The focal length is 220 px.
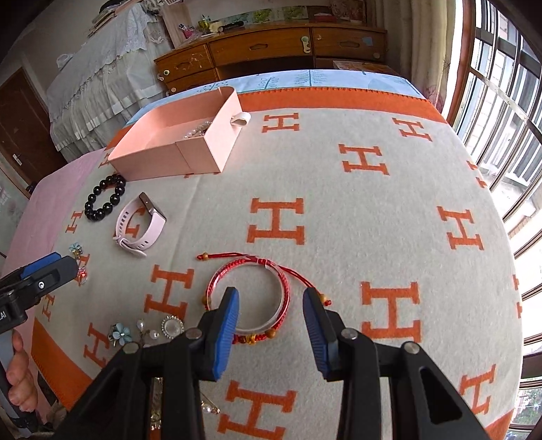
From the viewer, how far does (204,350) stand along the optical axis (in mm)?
68

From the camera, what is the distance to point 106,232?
0.697ft

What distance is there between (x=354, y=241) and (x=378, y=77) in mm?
392

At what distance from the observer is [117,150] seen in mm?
244

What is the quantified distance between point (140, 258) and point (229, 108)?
0.190 meters

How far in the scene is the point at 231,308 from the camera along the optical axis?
9.7cm

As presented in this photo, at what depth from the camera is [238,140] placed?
249 millimetres

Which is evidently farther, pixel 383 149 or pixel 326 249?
pixel 383 149

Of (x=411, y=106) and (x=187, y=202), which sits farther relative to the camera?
(x=411, y=106)

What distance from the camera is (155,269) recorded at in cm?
17.1

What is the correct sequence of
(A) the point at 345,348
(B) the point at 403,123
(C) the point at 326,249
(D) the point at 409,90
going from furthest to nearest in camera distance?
(D) the point at 409,90 → (B) the point at 403,123 → (C) the point at 326,249 → (A) the point at 345,348

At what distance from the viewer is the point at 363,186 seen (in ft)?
0.590

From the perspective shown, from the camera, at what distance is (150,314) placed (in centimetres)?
14.8

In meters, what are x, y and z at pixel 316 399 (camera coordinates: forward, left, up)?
(0.098, -0.029, -0.112)

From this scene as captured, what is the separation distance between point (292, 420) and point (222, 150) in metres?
0.247

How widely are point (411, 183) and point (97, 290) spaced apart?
0.346 metres

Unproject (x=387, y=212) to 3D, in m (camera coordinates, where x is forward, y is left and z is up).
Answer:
(0.162, -0.097, 0.007)

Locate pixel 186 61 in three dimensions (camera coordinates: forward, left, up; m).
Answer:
(0.846, 0.438, 0.848)

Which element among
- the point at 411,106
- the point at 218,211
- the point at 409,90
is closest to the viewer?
the point at 218,211

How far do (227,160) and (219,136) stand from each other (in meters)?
0.032

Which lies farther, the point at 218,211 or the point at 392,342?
the point at 218,211

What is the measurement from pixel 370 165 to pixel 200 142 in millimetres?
165

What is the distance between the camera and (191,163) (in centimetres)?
21.5
